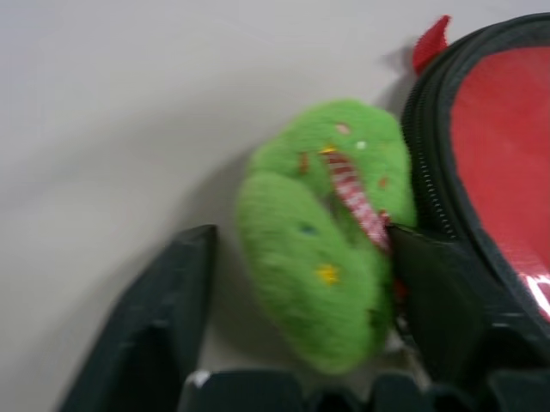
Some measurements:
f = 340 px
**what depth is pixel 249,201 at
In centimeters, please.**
9.1 centimeters

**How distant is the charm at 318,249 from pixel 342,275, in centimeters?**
0.9 centimeters

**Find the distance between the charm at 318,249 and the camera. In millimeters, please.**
84 millimeters

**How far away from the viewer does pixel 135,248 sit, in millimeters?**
105 millimeters

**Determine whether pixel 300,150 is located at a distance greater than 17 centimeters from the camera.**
Nope

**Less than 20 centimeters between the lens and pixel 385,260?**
Yep

